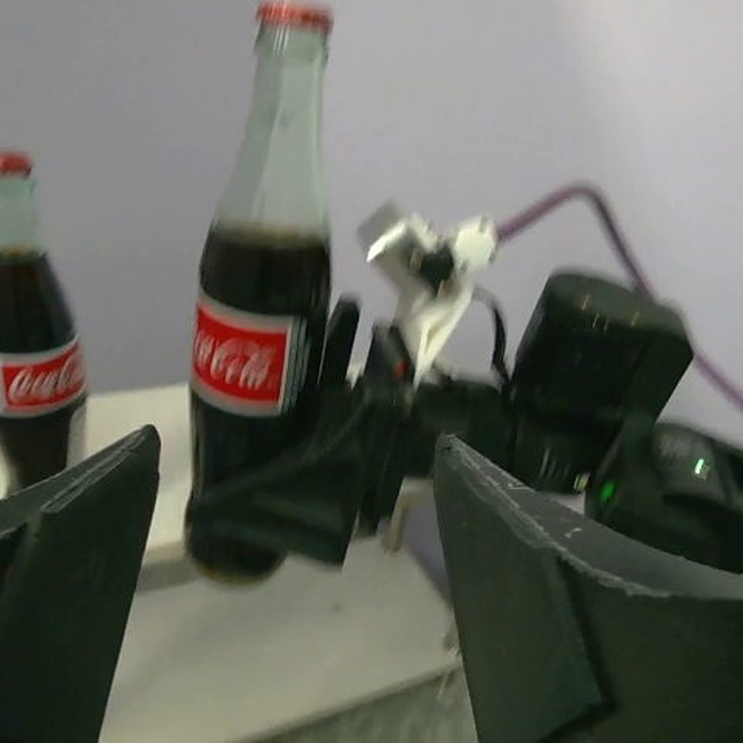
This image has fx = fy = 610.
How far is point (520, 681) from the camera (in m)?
0.087
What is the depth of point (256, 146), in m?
0.239
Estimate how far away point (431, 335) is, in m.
0.281
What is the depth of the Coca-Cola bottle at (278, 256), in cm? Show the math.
True size ≈ 5.3 cm
Opposite edges: (204, 250), (329, 261)
Size in pixels = √((329 - 204)² + (261 - 250)²) = 125 px
Distance = focal length × true size / size in pixels = 610 × 5.3 / 125 = 25.9 cm
